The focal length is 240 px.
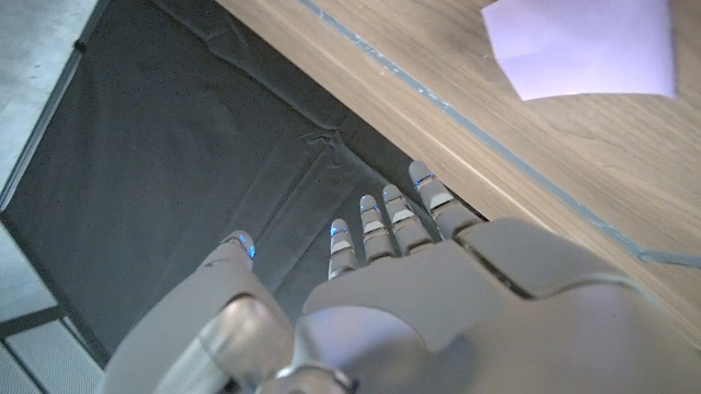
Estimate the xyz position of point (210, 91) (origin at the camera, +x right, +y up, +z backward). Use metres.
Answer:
(-0.331, 0.254, -0.601)

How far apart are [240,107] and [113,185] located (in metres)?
0.396

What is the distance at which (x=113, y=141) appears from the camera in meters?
0.645

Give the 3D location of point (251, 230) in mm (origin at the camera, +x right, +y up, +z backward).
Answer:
(-214, -56, -555)

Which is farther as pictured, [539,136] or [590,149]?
[539,136]

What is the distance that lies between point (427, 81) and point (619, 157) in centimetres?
16.2

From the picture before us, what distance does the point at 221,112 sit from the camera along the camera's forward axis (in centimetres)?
59.1

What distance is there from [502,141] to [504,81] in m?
0.081

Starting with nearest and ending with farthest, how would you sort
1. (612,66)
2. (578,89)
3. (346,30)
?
(612,66) < (578,89) < (346,30)

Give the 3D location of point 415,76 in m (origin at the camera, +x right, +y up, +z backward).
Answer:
(0.076, 0.127, -0.264)

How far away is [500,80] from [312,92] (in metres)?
0.438

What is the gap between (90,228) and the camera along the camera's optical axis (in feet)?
2.123

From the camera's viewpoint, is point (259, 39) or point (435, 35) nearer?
point (435, 35)

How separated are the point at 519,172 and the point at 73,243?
1013mm

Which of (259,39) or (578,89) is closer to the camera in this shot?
(578,89)

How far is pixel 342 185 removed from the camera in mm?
529

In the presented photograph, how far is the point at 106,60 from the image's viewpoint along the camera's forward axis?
674 mm

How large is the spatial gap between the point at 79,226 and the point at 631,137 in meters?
1.030

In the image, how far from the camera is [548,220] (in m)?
0.322

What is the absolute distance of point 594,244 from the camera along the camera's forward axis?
28.8 cm

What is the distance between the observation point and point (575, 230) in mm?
291

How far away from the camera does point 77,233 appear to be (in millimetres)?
656

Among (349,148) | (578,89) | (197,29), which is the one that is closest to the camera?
(578,89)
